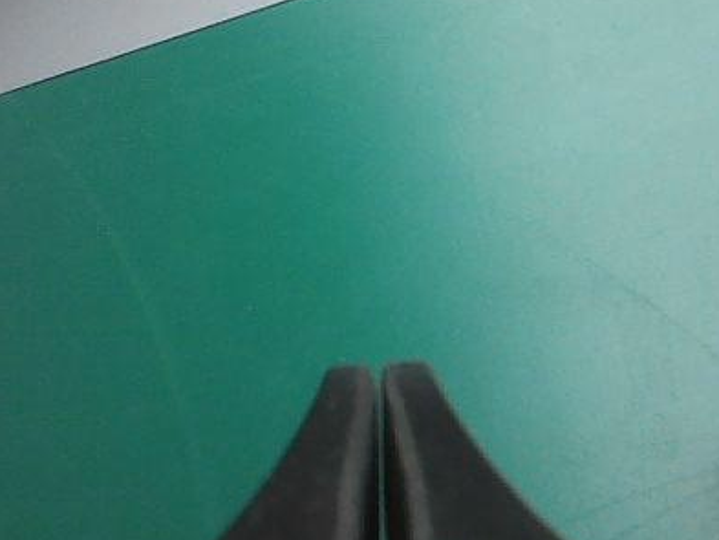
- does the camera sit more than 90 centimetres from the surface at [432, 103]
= Nope.
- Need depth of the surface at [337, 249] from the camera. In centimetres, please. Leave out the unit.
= 44.5
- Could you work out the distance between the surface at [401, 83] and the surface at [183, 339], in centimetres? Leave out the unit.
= 17.5
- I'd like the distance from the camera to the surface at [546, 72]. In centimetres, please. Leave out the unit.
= 45.5
